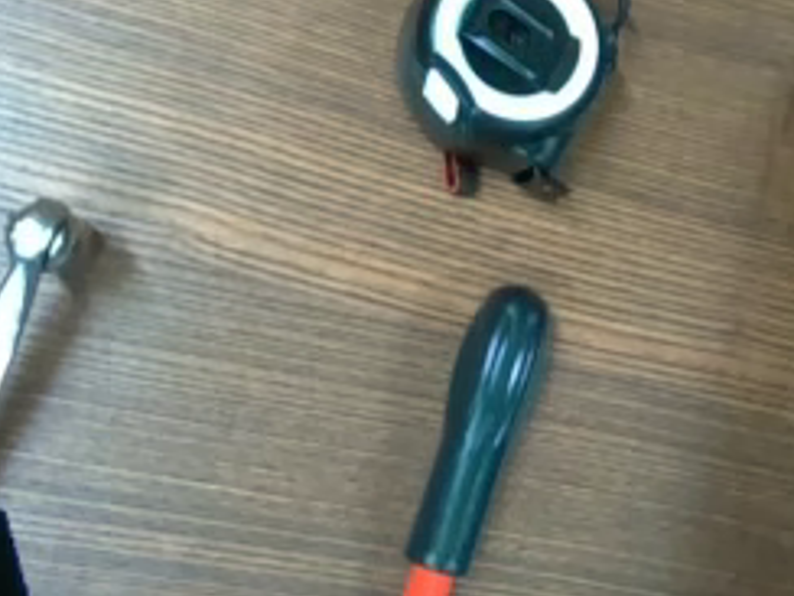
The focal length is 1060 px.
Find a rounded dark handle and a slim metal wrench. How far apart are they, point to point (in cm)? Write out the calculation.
Rounded dark handle: pixel (502, 359), depth: about 27.7 cm
Slim metal wrench: pixel (47, 232), depth: about 24.4 cm
Offset across the image: about 11.0 cm
Depth offset = 27.7 - 24.4 = 3.3 cm
Distance = sqrt(offset across the image^2 + depth offset^2) = sqrt(11.0^2 + 3.3^2) = 11.5 cm
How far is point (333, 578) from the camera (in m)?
0.277
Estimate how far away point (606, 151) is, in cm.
31.5
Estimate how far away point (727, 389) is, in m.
0.311
